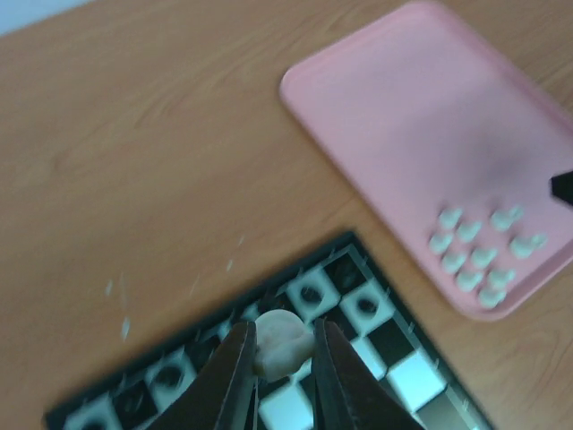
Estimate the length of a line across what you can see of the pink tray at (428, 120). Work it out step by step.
Real span: about 31.5 cm
Opposite edges: (360, 29), (559, 269)
Apparent span = sqrt((559 - 360)^2 + (269 - 29)^2) = 312 px
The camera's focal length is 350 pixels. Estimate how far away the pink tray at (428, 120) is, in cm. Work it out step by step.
Depth = focal length * real span / apparent span = 350 * 31.5 / 312 = 35.3 cm
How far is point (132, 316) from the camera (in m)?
0.29
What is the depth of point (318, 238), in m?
0.32
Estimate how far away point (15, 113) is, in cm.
36.4
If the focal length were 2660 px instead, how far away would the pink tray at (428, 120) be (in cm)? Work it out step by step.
Depth = focal length * real span / apparent span = 2660 * 31.5 / 312 = 268.6 cm
